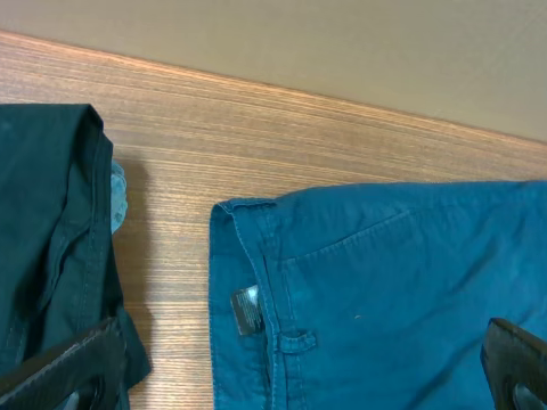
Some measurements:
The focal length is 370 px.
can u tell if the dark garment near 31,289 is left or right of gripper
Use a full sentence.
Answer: To bring the tool in line with the dark garment near 31,289, nudge it left.
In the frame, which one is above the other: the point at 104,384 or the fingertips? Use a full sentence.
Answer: In the frame, the fingertips are above the point at 104,384.
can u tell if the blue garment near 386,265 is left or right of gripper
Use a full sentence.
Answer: To bring the tool in line with the blue garment near 386,265, nudge it right.
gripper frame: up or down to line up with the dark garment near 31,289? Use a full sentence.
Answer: To aim directly at the dark garment near 31,289, the end effector must shift, in its own frame, down.
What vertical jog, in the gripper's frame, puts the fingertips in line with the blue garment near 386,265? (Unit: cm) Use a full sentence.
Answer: The gripper's vertical error to the blue garment near 386,265, expressed in its own frame, is 12.9 centimeters down.
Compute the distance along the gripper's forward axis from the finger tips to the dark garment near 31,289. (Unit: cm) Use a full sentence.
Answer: Measured along the approach axis, the fingertips are short of the dark garment near 31,289 by 10.3 centimeters.
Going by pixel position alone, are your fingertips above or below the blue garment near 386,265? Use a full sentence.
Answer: In the picture, the fingertips are below the blue garment near 386,265.
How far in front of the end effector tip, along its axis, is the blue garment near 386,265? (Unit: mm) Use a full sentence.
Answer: Along the tool axis, the blue garment near 386,265 sits beyond the tool tip by 213 millimeters.
